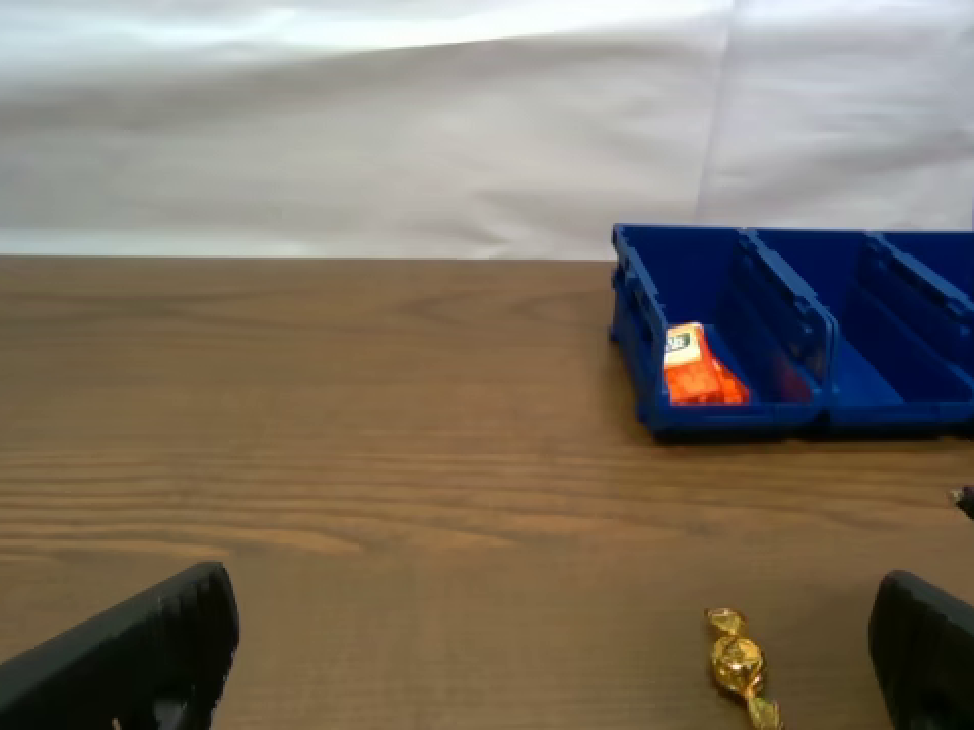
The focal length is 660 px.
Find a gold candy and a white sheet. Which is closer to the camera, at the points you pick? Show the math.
Gold candy: pixel (737, 651), depth ≈ 26.3 cm
White sheet: pixel (226, 128), depth ≈ 52.1 cm
Comparison: 26.3 < 52.1
Answer: gold candy
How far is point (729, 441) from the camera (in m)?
0.395
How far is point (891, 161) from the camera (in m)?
0.571
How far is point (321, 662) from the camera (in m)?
0.259
